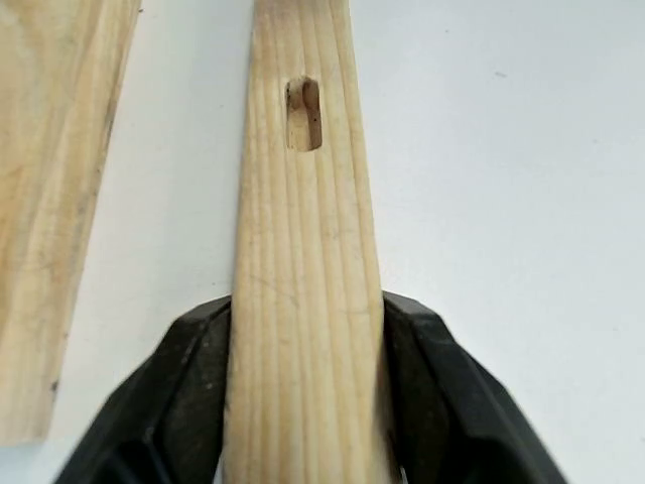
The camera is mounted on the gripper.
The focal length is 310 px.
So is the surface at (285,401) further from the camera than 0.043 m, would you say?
yes
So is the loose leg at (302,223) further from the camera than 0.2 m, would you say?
no
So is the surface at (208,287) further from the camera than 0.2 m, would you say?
no
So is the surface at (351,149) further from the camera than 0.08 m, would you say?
yes
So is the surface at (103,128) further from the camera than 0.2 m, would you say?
no
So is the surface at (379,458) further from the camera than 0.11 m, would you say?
no
